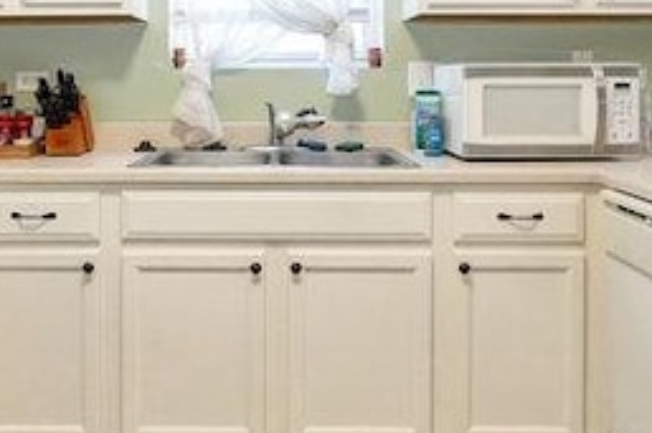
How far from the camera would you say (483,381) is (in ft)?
7.50

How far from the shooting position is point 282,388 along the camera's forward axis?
2.25 metres

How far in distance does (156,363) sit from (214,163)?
70cm

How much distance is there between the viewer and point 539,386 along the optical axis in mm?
2302

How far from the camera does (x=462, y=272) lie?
2.23 m

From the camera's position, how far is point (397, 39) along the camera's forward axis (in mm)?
2775

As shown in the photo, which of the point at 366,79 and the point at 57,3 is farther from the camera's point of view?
the point at 366,79

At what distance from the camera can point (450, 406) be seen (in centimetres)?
229

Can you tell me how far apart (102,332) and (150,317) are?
147mm

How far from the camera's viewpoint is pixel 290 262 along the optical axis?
219 centimetres

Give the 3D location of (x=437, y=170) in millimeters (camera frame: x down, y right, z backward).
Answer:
(-140, 314, -2183)

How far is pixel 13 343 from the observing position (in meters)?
2.18

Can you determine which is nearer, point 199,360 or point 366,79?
point 199,360

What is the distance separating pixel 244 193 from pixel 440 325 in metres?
0.67

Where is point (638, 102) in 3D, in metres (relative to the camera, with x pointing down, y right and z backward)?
(-0.36, 0.96, -2.38)

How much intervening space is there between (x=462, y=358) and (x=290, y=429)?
532 millimetres

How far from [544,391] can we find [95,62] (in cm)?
186

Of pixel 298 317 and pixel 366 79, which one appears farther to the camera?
pixel 366 79

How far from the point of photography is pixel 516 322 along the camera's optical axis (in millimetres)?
2269

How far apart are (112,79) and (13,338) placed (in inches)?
39.8

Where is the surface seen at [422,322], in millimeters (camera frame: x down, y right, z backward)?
(288, 267, -2243)
